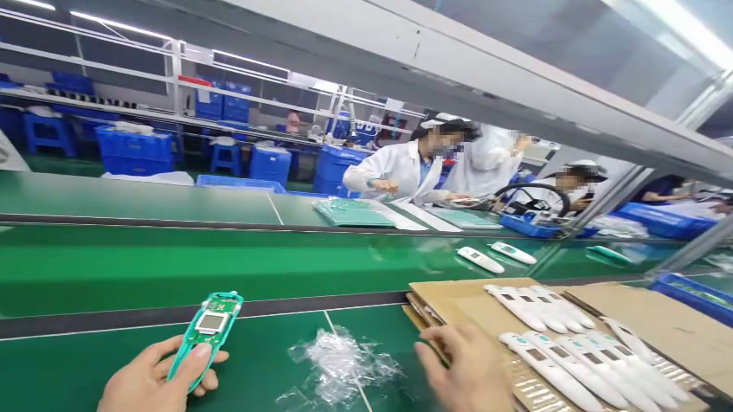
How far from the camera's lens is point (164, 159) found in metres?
2.46

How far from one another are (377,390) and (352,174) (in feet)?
3.45

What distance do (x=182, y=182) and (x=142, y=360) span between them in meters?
1.94

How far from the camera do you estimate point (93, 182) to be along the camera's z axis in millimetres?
1363

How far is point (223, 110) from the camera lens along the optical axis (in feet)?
17.91

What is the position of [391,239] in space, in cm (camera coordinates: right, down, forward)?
(14.7, 27.0, 158.7)

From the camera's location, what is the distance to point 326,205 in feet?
3.14

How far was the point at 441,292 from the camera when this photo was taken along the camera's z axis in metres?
0.50

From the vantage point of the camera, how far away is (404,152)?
1337mm

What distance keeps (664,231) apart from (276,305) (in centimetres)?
304.5

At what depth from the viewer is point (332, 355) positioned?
32.3 cm

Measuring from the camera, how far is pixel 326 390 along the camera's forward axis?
0.902 ft

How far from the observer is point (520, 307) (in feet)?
1.61

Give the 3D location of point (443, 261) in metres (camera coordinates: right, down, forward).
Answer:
(0.547, 0.539, 1.943)

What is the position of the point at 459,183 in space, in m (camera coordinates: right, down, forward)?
(0.548, -0.162, 1.738)
